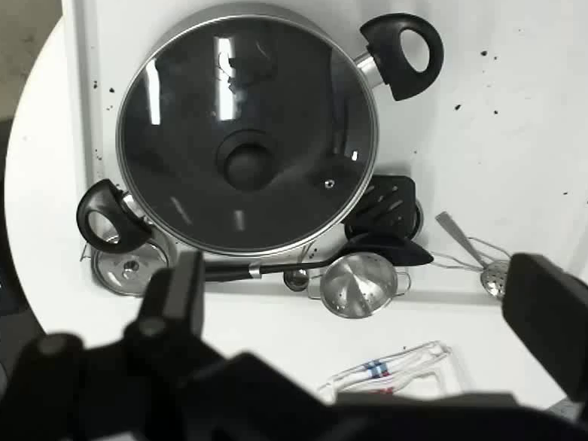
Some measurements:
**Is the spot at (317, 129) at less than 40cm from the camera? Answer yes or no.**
no

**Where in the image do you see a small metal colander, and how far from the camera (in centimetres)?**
(357, 285), 69.1cm

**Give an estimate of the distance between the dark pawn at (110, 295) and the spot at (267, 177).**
not found

